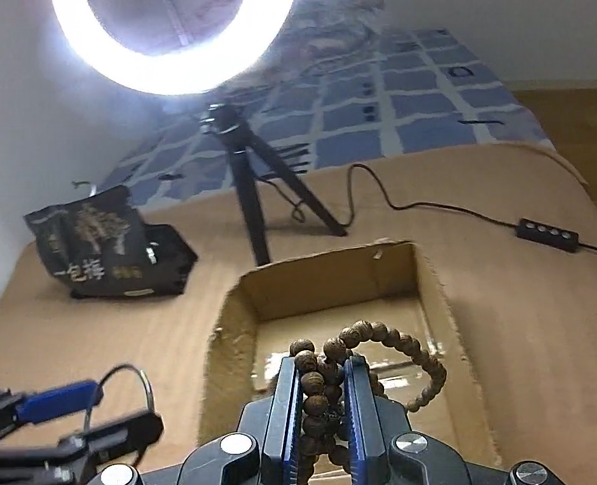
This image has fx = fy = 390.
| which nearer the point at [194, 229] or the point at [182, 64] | point at [182, 64] |
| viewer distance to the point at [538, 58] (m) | 1.266 |
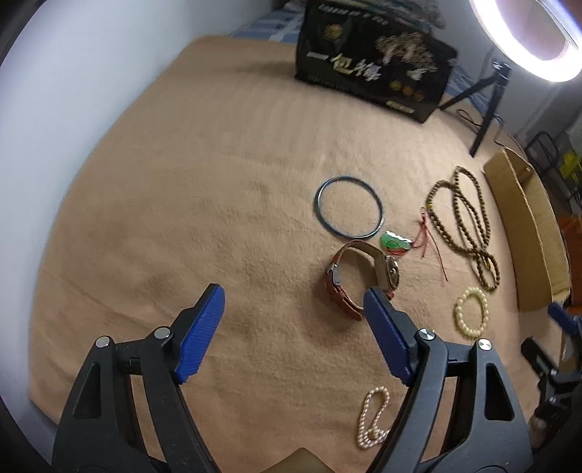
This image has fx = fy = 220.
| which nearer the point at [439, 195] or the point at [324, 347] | point at [324, 347] |
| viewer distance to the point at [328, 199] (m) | 0.210 |
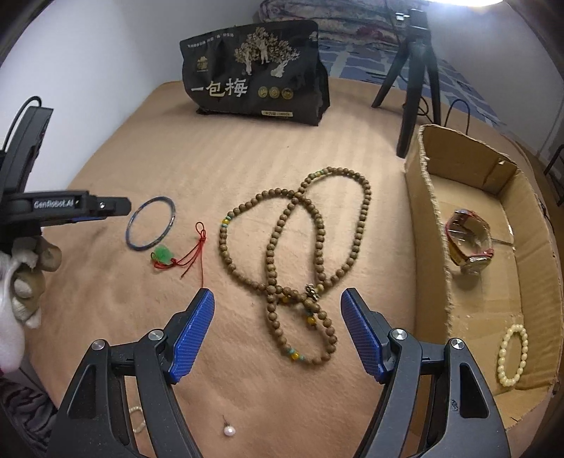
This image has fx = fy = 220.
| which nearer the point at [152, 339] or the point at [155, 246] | point at [152, 339] |
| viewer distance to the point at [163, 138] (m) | 0.304 |
